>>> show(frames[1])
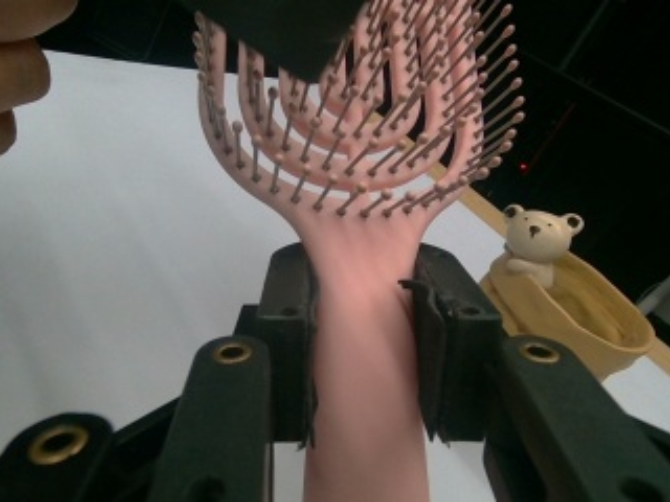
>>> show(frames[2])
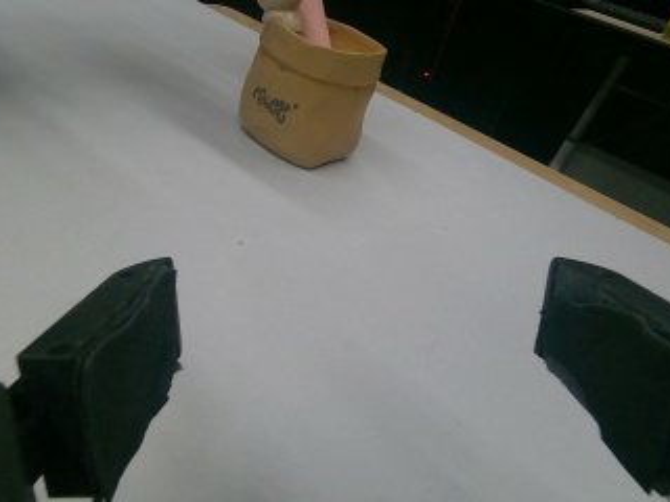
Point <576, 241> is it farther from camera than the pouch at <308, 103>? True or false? True.
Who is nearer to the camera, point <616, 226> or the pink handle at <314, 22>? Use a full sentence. When point <616, 226> and the pink handle at <314, 22> are compared by distance to the camera, the closer is the pink handle at <314, 22>.
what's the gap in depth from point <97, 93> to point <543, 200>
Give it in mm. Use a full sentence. From the viewpoint, point <543, 200> is farther than point <97, 93> by approximately 55 mm.
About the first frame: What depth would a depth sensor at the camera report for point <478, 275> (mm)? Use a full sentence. Point <478, 275> appears at a camera distance of 360 mm.
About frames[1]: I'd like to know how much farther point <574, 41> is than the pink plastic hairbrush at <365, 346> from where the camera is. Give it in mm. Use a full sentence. Relative to the camera, point <574, 41> is deeper than the pink plastic hairbrush at <365, 346> by 1542 mm.
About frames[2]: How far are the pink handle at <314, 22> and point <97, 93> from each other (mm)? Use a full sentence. Taking depth into account, the pink handle at <314, 22> and point <97, 93> are 157 mm apart.
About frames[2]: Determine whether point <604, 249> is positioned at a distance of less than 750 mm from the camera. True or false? True.
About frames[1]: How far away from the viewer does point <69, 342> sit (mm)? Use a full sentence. Point <69, 342> lies at roughly 185 mm from the camera.
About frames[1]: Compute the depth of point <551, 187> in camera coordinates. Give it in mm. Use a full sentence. From the lens, point <551, 187> is about 1748 mm away.
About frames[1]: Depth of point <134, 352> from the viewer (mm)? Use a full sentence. The photo places point <134, 352> at a depth of 193 mm.
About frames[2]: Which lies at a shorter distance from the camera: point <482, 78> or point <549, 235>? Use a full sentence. Comparing point <482, 78> with point <549, 235>, the nearer to the camera is point <549, 235>.
